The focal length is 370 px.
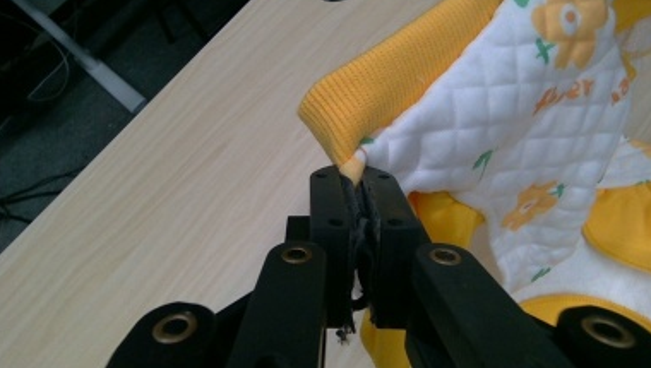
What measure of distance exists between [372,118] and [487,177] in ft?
0.148

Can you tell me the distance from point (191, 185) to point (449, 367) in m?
0.300

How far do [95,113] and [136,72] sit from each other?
23.9cm

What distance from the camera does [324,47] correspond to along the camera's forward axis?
0.360 metres

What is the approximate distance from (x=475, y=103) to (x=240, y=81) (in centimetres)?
30.8

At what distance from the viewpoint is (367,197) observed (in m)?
0.090

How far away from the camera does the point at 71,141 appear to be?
1.479 metres

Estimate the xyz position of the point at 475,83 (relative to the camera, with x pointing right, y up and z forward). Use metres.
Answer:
(0.039, 0.026, 0.097)

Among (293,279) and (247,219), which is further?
(247,219)

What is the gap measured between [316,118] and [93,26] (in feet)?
6.979

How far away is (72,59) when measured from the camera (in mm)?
1698

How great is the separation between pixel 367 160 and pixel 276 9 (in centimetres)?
36.2

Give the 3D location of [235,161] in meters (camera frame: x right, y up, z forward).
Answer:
(-0.079, 0.020, 0.327)

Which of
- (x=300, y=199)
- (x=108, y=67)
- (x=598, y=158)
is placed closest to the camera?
(x=598, y=158)

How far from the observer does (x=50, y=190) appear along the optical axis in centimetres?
138.8

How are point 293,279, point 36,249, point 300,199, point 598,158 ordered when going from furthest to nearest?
point 36,249
point 300,199
point 598,158
point 293,279

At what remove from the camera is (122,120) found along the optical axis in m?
1.452

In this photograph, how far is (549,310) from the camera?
0.217 metres

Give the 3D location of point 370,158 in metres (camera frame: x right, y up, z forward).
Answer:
(0.012, 0.007, 0.098)

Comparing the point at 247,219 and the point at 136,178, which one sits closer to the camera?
the point at 247,219

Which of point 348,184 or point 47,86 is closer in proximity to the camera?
point 348,184

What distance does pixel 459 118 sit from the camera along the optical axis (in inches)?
3.86

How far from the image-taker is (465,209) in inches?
4.82
